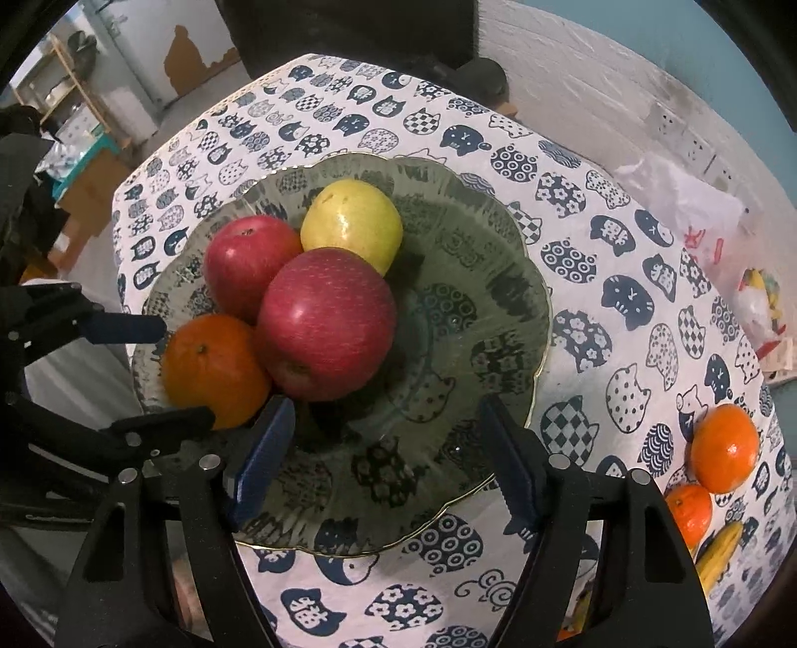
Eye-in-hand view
Prompt: Of the two, the cat-print tablecloth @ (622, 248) and the big apple, which is closest to the camera?
Response: The big apple

Prompt: The big apple — how wide is it in reality?
Response: 2.8 inches

Prompt: what is distance between the big apple @ (327, 324) and the cat-print tablecloth
Response: 8.1 inches

